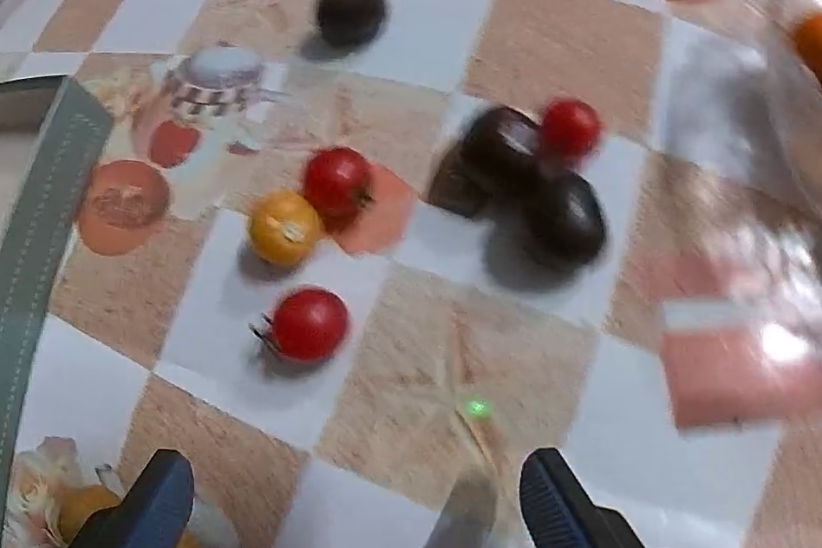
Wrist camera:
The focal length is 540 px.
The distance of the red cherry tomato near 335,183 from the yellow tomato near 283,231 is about 0.021 m.
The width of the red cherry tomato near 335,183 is 0.020 m.
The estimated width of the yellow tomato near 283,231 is 0.021 m.
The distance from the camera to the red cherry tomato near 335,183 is 0.151 m.
